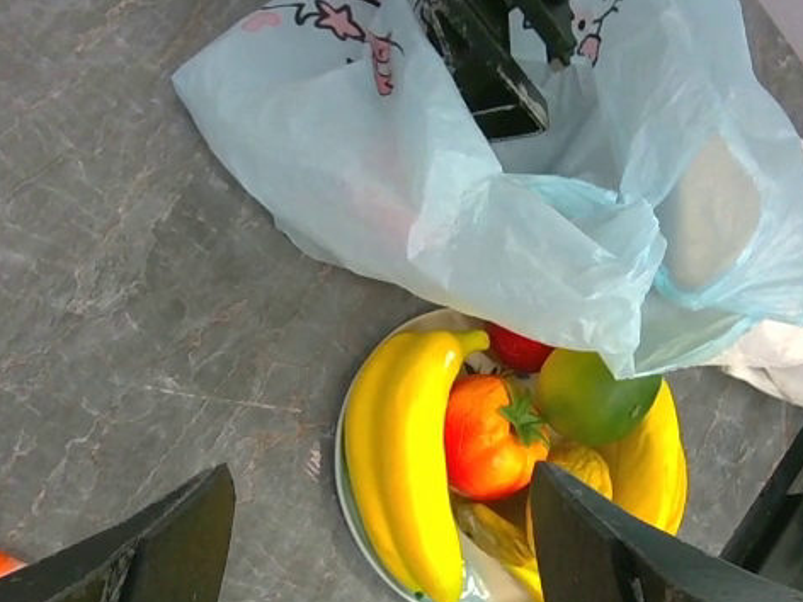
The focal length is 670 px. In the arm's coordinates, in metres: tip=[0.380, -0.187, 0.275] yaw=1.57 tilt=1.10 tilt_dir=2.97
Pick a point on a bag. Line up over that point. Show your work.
Bag: at (633, 233)
Where the gripper would land: (245, 511)
Gap right in the image ≈ 0.170 m
Gap up in the image ≈ 0.133 m
Image right, in the arm's axes = (cos(yaw), sin(yaw)) = (cos(1.57), sin(1.57)) = (0.001, 1.000)
Image up, in the arm's axes = (-sin(yaw), cos(yaw)) = (-1.000, 0.001)
Move = gap right × image right + gap up × image up = 0.170 × (0.001, 1.000) + 0.133 × (-1.000, 0.001) = (-0.133, 0.170) m
New position = tip + move = (0.380, -0.187) + (-0.133, 0.170) = (0.247, -0.017) m
Length of the move = √((-0.133)² + 0.170²) = 0.216 m
Lined up before moving (within 0.02 m)? 0.216 ≥ 0.02, so no
